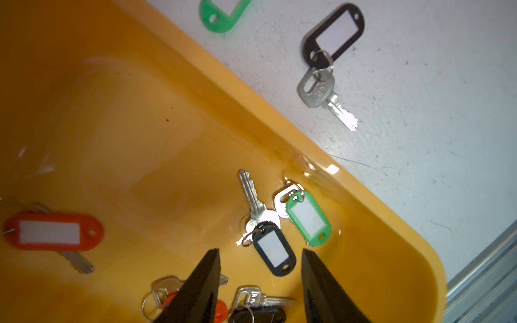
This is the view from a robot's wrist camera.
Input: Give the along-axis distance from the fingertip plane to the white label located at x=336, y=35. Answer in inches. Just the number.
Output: 3.0
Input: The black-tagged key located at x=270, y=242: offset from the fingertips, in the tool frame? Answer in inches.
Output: right 0.3, then down 0.9, then forward 1.2
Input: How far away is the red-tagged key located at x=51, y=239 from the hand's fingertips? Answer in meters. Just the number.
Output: 0.125
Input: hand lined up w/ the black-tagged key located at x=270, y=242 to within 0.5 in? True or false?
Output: False
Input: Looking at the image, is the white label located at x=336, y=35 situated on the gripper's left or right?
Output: right
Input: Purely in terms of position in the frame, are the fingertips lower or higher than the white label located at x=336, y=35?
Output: Lower
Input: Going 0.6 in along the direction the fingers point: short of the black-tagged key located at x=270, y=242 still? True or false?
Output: True
